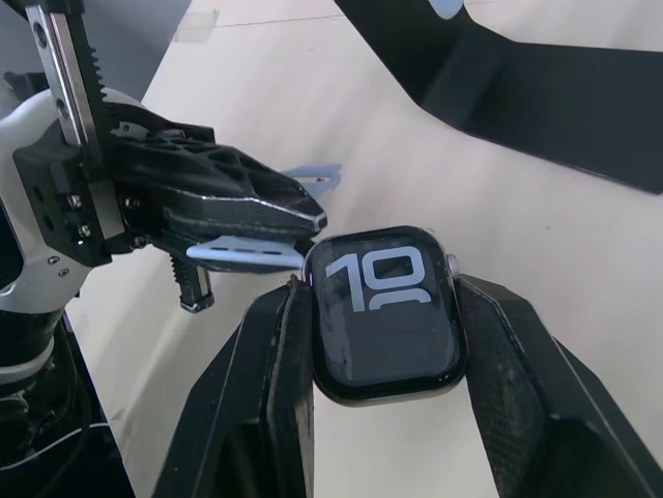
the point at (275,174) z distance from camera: 4.5 in
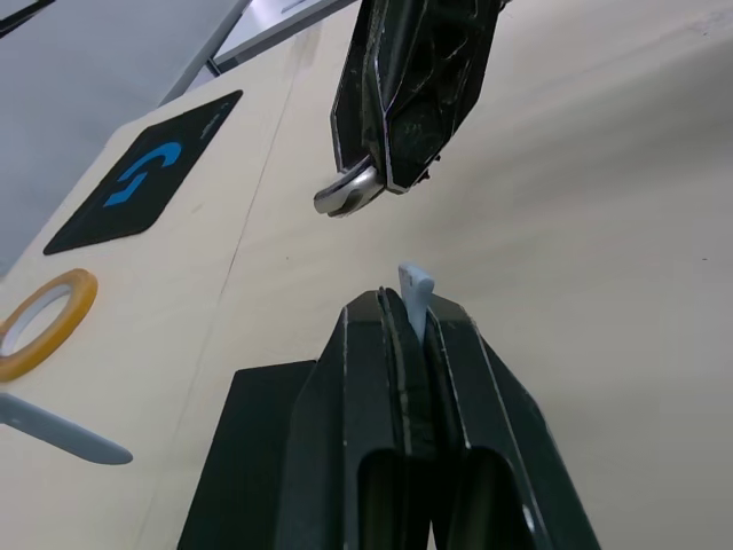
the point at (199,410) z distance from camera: 10.9 in
